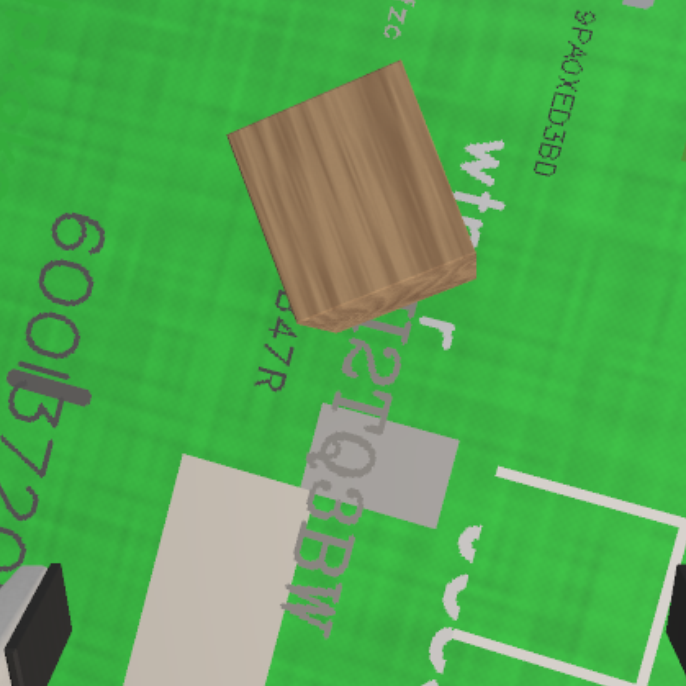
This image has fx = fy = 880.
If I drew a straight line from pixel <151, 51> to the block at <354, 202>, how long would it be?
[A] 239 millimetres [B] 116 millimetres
B
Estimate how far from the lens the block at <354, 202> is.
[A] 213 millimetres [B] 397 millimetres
A
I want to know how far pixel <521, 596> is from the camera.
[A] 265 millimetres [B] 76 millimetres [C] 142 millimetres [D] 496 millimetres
A
